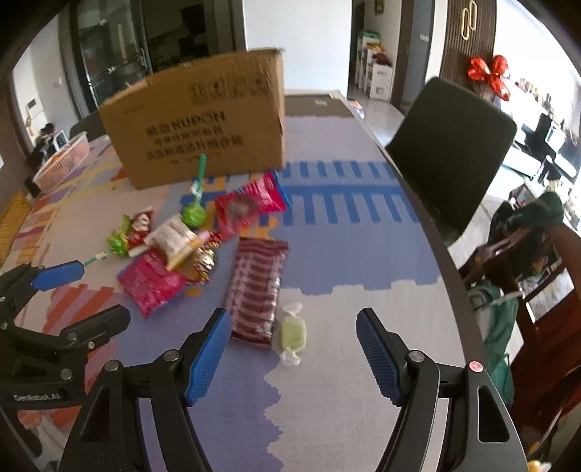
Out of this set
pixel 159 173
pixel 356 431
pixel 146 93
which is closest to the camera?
pixel 356 431

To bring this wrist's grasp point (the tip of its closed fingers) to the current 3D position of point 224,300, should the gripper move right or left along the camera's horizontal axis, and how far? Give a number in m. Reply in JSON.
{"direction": "left", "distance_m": 0.058}

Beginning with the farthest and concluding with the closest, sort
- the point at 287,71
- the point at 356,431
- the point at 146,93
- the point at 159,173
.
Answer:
the point at 287,71 > the point at 159,173 > the point at 146,93 > the point at 356,431

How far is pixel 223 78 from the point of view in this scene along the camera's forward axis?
165 mm

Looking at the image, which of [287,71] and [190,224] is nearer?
[190,224]

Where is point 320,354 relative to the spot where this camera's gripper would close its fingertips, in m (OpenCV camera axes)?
(0.018, 0.039, 0.021)

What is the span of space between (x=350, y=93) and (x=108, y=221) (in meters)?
3.800

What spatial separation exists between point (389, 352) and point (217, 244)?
172 millimetres

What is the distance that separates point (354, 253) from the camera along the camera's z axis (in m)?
0.201

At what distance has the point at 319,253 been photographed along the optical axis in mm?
202

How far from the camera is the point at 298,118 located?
0.392 meters

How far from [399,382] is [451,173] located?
0.624 meters

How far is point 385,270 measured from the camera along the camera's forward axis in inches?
7.45

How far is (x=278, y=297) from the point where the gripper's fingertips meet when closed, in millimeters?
49

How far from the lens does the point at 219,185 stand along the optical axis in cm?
26.5

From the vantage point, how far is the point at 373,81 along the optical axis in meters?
2.501

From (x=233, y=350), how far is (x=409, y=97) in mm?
3799

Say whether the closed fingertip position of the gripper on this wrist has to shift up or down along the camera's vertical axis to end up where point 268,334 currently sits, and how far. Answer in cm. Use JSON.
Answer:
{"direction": "down", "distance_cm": 2.5}

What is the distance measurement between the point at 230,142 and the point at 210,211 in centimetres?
8.4

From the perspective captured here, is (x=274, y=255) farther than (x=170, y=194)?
No

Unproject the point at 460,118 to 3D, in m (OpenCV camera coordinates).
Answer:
(0.458, -0.361, 0.404)

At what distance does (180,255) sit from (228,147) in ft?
0.462

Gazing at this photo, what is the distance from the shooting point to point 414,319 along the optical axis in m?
0.160

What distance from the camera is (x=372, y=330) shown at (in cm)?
9.1

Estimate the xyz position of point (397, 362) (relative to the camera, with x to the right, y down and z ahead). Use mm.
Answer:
(38, 41, 68)

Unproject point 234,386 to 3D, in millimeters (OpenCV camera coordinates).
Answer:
(-43, 98, 136)

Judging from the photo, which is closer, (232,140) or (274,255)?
(274,255)
